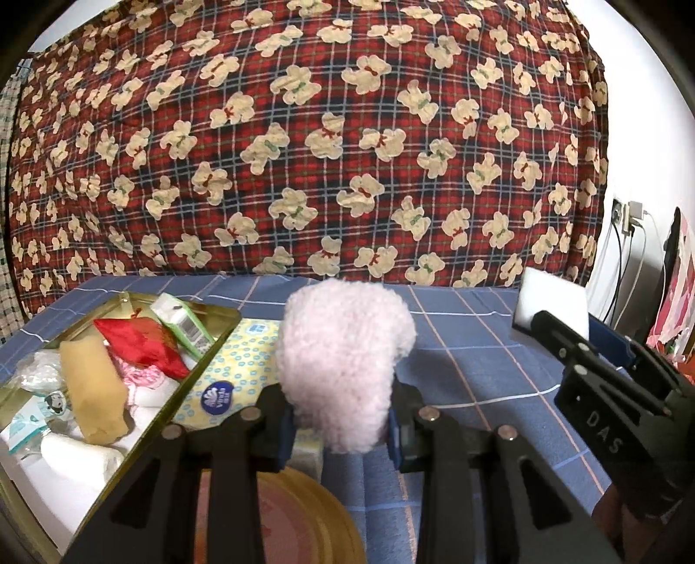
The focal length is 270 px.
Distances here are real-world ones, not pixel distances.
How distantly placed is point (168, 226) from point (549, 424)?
23.99 inches

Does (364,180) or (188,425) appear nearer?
(188,425)

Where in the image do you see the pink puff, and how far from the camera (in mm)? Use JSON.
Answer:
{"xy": [343, 360], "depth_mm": 89}

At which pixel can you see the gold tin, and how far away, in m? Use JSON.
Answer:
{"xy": [204, 360], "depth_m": 0.175}

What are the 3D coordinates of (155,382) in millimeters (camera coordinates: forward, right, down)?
(143, -126, 58)

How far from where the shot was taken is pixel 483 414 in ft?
0.657

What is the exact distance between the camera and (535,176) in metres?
0.378

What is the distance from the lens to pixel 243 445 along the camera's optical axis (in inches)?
2.48

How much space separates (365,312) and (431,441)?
5.4cm

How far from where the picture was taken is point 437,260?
47.1cm

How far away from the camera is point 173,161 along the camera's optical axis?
1.099 ft

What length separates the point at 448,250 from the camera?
0.462 meters

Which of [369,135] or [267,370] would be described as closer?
[267,370]

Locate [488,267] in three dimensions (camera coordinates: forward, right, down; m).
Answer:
(0.476, 0.301, -0.059)

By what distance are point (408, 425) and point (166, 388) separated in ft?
0.529

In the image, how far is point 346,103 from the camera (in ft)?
1.068

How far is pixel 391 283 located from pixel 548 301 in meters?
0.355

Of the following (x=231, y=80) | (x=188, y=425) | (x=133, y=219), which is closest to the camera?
(x=188, y=425)

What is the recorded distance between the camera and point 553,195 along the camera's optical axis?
0.407 meters
